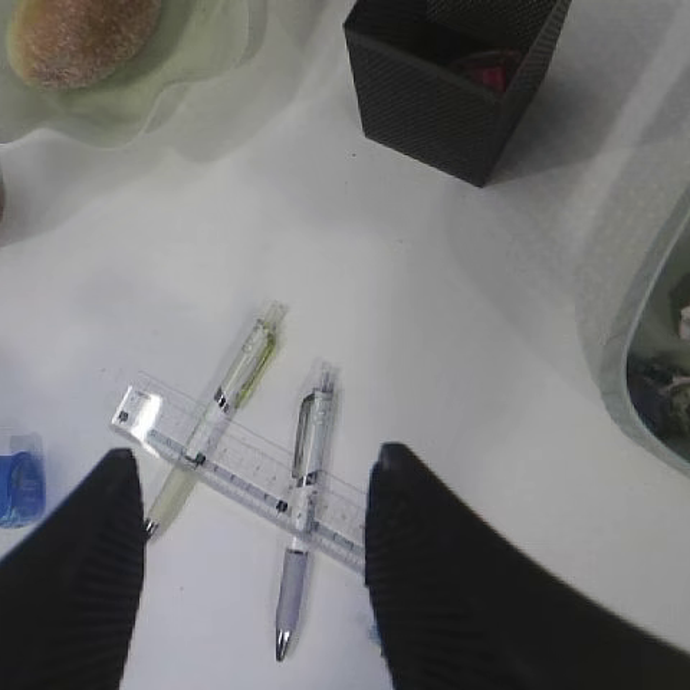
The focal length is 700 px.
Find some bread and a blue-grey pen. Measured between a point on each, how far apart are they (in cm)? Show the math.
Bread: pixel (66, 43), depth ~ 38.7 cm
Blue-grey pen: pixel (312, 442), depth ~ 36.7 cm
Gap in the image plane ~ 25.2 cm
Depth gap = 38.7 - 36.7 = 2.0 cm
Straight-line distance = sqrt(gap in the image plane**2 + depth gap**2) = sqrt(25.2**2 + 2.0**2) = 25.3 cm
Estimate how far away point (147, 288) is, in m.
0.409
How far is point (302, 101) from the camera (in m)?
0.401
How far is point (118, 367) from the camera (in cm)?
40.7
